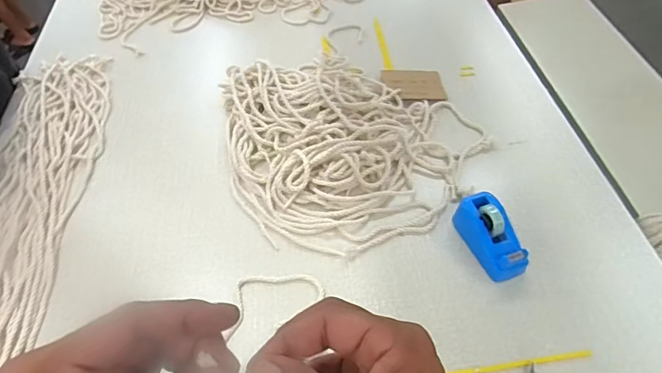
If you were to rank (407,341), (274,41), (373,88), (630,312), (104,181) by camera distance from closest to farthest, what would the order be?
(407,341) < (630,312) < (104,181) < (373,88) < (274,41)

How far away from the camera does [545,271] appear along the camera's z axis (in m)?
0.597

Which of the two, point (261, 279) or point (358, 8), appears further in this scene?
point (358, 8)

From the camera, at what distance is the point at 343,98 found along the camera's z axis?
0.755 meters

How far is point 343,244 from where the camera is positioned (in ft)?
2.054

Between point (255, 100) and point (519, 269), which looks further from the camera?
point (255, 100)

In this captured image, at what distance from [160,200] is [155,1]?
57.2cm

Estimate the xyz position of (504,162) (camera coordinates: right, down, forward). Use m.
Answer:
(0.288, -0.040, 0.719)

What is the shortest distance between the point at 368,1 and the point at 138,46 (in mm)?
524

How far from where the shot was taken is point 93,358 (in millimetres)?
179

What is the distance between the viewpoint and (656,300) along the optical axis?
1.850ft

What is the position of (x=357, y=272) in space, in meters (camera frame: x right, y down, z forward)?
(0.037, 0.120, 0.604)

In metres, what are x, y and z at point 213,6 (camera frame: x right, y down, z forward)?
(-0.272, -0.418, 1.007)

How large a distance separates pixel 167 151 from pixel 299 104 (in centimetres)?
24.1

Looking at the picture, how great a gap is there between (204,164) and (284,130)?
0.482ft

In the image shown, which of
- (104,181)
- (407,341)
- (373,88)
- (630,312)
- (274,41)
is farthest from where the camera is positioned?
(274,41)

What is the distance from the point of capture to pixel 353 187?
678 mm

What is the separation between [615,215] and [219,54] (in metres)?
0.787

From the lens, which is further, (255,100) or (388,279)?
(255,100)

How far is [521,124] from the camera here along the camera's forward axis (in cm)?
76.7

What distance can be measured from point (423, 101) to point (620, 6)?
1.975 metres

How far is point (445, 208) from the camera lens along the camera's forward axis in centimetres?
66.0

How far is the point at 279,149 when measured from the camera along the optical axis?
72.4 centimetres
